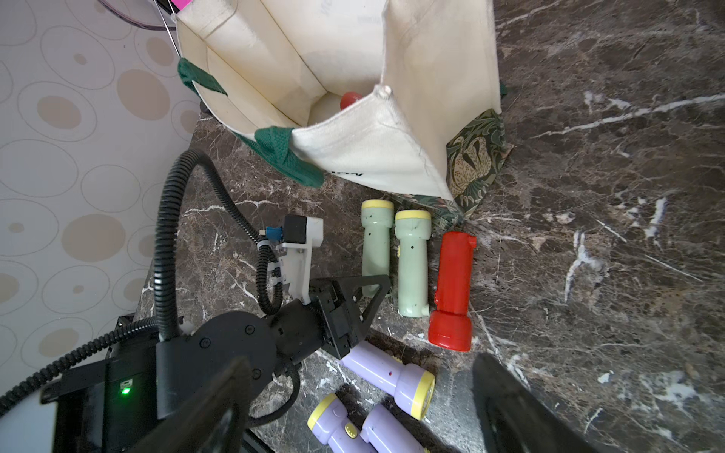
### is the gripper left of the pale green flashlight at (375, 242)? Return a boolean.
True

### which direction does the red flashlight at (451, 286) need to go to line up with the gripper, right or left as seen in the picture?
Left

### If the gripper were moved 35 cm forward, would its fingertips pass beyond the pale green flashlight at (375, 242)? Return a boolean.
True

